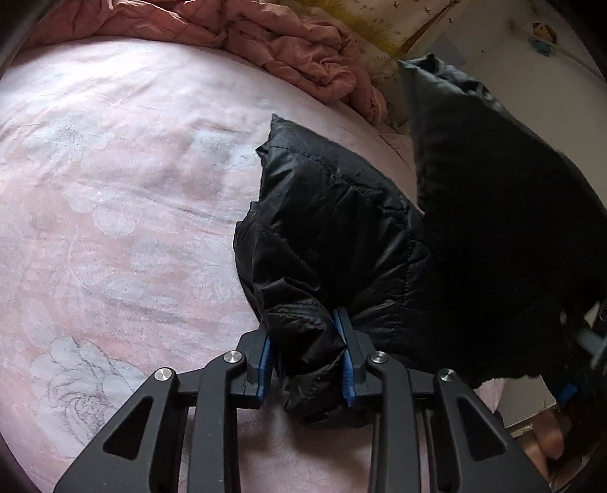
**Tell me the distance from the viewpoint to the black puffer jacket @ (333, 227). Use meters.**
0.105 meters

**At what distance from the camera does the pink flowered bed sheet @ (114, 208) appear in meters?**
0.104 meters

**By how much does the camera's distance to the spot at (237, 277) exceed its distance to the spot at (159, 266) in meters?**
0.027 meters

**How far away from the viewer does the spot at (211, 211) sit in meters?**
0.151 meters

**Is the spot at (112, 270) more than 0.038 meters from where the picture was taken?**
yep

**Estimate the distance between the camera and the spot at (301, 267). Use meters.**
0.101 meters

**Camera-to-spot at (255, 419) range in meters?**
0.091 meters

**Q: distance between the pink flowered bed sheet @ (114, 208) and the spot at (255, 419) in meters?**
0.140 meters

